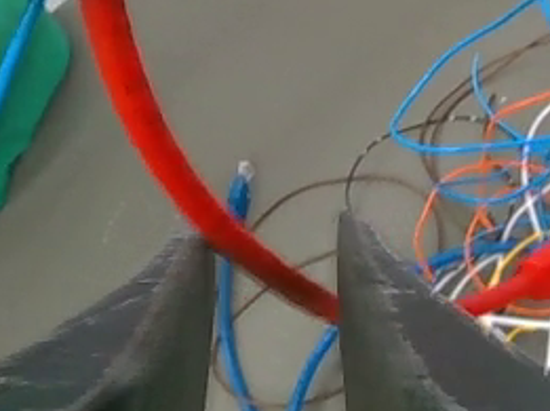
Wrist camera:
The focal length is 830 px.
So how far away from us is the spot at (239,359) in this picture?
456 mm
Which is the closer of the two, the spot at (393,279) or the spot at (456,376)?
the spot at (456,376)
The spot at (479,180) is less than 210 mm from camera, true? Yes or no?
no
